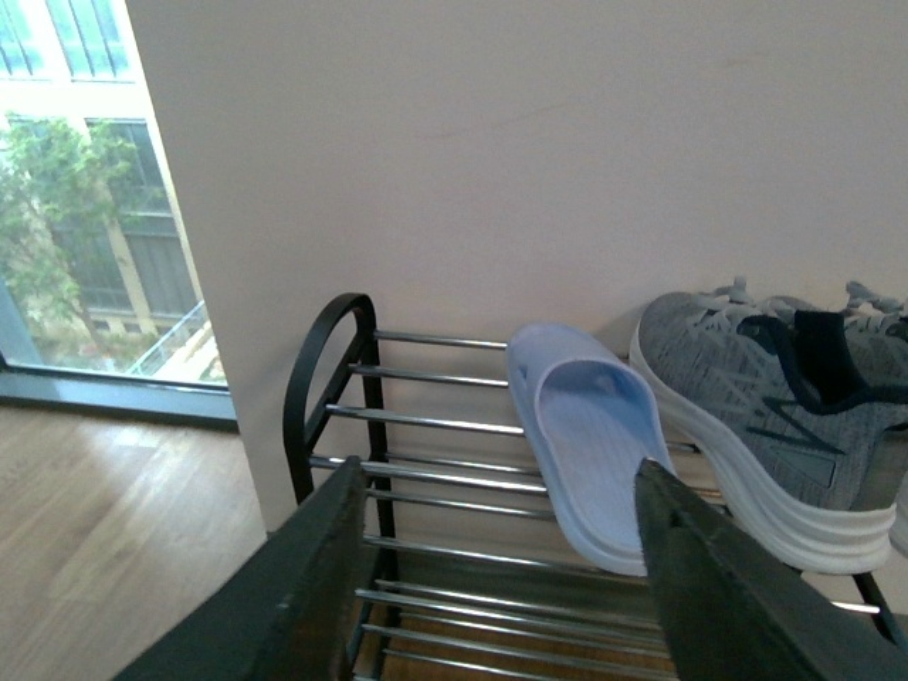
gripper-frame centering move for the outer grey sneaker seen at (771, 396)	18 cm to the right, 12 cm down
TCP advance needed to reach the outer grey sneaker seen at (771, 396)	20 cm
